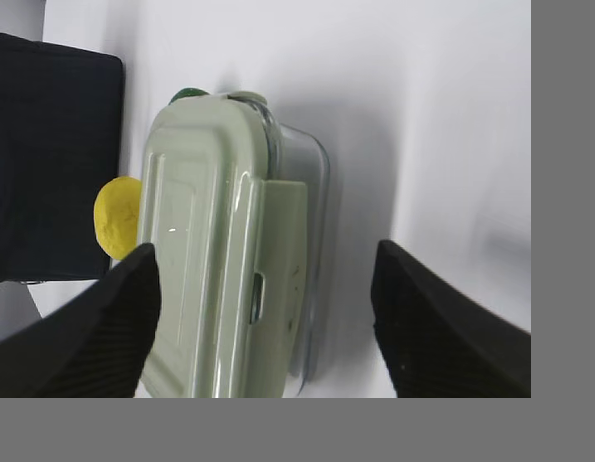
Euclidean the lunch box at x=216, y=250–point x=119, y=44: 357 mm
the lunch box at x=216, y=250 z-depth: 150 mm
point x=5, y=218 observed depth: 360 mm
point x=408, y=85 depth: 150 mm
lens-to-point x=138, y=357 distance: 103 mm
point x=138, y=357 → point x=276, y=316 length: 59 mm
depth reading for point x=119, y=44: 431 mm
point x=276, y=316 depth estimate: 151 mm
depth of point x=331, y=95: 183 mm
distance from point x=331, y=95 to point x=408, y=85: 40 mm
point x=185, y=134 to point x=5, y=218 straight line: 277 mm
